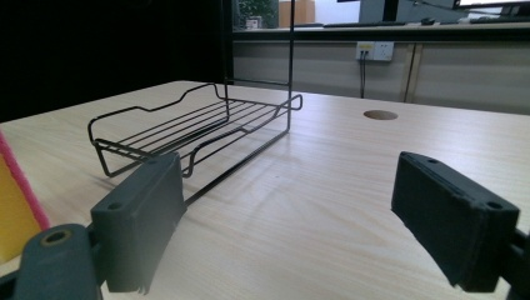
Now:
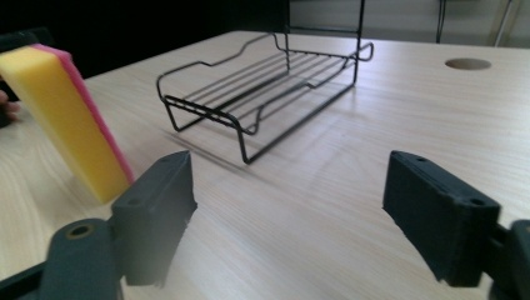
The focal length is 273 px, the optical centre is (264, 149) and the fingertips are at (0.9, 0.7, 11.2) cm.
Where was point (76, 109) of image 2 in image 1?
out of view
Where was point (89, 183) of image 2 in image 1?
out of view
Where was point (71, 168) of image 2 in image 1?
out of view
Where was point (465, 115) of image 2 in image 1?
[381, 157]
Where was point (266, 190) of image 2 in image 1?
[200, 233]
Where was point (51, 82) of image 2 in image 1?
out of view
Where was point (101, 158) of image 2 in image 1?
[8, 206]
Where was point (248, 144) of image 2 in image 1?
[184, 187]
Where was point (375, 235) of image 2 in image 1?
[305, 270]
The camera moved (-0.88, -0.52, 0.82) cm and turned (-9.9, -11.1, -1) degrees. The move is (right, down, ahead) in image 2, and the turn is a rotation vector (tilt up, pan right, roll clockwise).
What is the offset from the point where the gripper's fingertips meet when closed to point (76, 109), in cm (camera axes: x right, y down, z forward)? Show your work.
In image 1: out of view, so can't triangulate
Estimated depth ~ 17.3 cm
Right of the camera = (x - centre x) * depth / focal length = (76 - 264) * 17.3 / 273 = -11.9 cm
Down from the camera = (y - centre y) * depth / focal length = (109 - 149) * 17.3 / 273 = -2.5 cm
Offset = (right, down, depth) - fingertips = (-11.9, -2.5, 17.3) - (0.9, 0.7, 11.2) = (-12.8, -3.2, 6.1) cm
Between the fingers? no
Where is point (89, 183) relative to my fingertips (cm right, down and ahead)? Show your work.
In image 1: out of view, so can't triangulate
Estimated depth ~ 19.5 cm
Right of the camera = (x - centre x) * depth / focal length = (89 - 264) * 19.5 / 273 = -12.5 cm
Down from the camera = (y - centre y) * depth / focal length = (183 - 149) * 19.5 / 273 = 2.4 cm
Offset = (right, down, depth) - fingertips = (-12.5, 2.4, 19.5) - (0.9, 0.7, 11.2) = (-13.4, 1.7, 8.3) cm
Between the fingers? no
